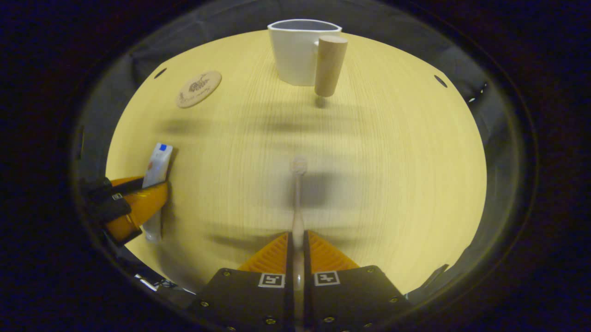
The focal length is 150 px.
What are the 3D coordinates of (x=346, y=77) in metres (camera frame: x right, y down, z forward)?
(0.075, -0.158, 0.172)

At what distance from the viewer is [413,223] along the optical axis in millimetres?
142

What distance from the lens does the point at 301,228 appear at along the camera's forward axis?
0.461ft

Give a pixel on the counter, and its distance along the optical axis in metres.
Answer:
[392,175], 0.151 metres

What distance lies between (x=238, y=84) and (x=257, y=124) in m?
0.093

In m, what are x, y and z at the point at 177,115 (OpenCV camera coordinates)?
(-0.194, -0.101, 0.166)

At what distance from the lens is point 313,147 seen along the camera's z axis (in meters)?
0.158

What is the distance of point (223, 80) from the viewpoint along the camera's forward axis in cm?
17.4

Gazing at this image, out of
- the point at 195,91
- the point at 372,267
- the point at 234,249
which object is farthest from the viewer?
the point at 195,91

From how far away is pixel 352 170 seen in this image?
0.153 meters

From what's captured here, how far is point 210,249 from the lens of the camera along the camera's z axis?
5.58 inches

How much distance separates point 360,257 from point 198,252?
0.215m

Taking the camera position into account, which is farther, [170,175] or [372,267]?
[170,175]

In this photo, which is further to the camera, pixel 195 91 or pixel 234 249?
pixel 195 91

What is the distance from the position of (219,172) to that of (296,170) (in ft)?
0.292

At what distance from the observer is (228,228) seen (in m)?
0.146

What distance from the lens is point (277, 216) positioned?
148 mm

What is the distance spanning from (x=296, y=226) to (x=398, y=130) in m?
0.187

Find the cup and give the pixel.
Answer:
(300, 50)
